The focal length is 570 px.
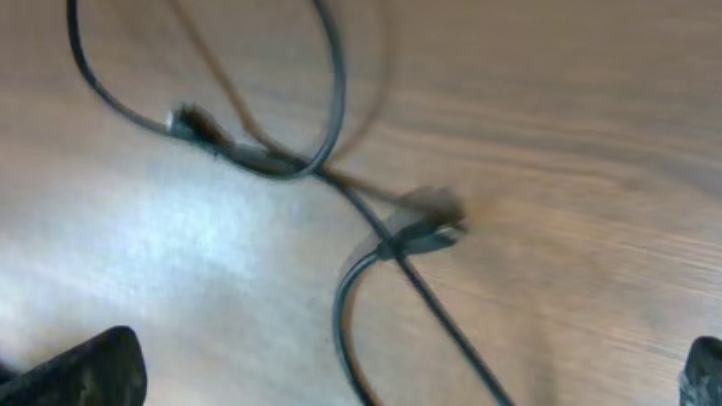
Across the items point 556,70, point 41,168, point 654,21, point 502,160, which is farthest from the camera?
point 41,168

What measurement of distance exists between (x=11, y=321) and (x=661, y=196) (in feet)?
1.995

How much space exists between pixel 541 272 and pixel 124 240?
32.0 centimetres

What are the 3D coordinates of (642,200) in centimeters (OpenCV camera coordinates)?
(11.9, -0.1, 22.8)

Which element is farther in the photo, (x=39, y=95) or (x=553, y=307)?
(x=39, y=95)

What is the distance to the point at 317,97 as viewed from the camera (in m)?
0.307

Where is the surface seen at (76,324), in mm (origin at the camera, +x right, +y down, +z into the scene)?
(-246, 105, 527)

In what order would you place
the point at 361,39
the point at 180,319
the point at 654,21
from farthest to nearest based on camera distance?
the point at 180,319 > the point at 361,39 > the point at 654,21

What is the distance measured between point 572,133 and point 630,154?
2.5cm

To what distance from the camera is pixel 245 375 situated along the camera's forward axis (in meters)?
0.416

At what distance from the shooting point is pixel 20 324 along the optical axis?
1.937 feet

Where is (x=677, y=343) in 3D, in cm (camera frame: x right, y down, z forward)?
(13.8, 6.2, 23.9)

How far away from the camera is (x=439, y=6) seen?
0.253 meters

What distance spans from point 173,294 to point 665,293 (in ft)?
1.091

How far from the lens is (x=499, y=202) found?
0.873 feet

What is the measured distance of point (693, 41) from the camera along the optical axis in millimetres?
200

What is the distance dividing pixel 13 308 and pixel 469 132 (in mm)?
521

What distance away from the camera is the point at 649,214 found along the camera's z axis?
0.229 m

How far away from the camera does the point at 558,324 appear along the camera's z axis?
0.879ft

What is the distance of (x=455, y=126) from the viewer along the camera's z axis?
0.875ft

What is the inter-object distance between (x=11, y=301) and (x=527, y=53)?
1.831 feet

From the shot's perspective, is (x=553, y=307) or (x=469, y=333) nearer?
(x=553, y=307)

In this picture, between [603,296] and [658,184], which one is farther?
[603,296]
